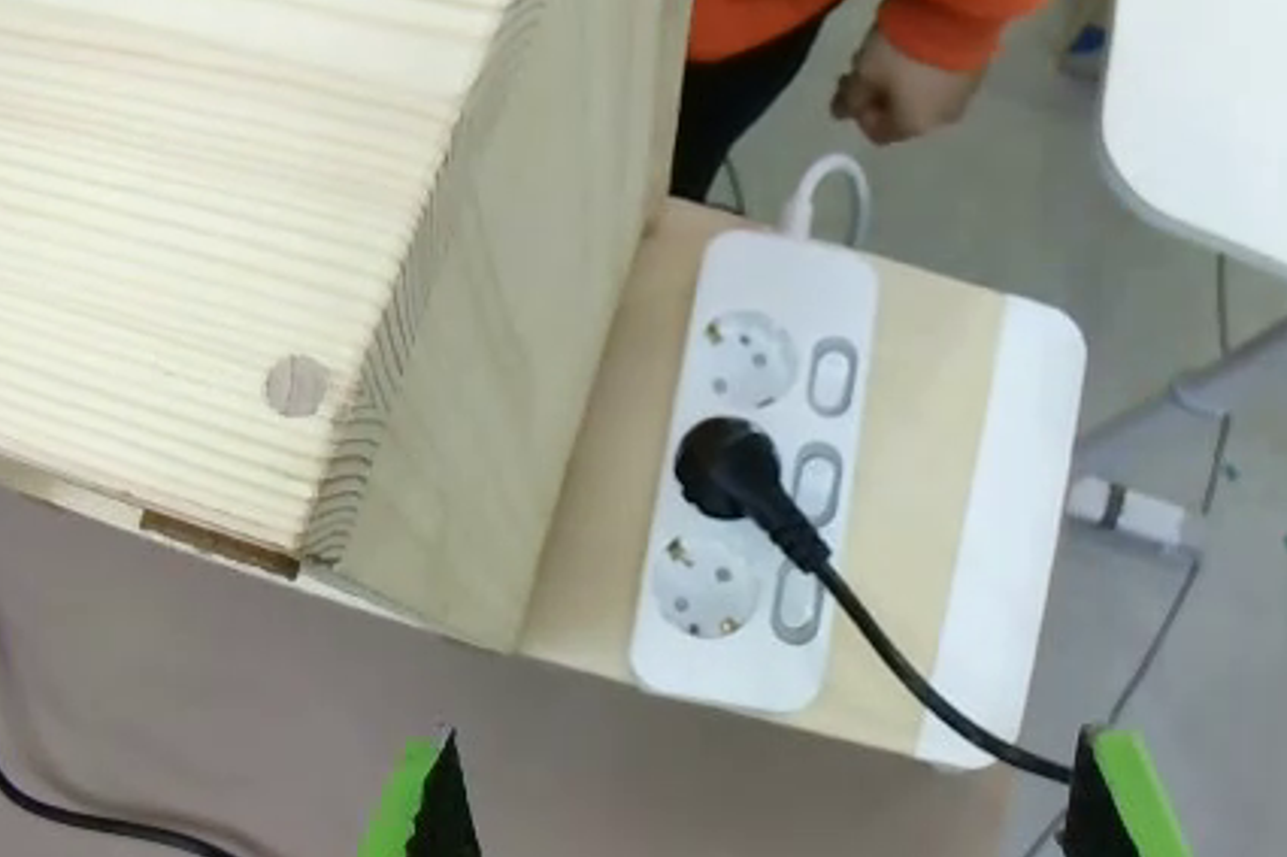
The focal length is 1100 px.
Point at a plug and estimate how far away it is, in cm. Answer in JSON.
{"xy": [728, 455], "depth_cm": 36.3}
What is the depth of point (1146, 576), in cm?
144.4
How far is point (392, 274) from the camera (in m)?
0.132
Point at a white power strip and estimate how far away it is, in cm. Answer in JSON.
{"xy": [734, 628], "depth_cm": 41.0}
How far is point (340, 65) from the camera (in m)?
0.138
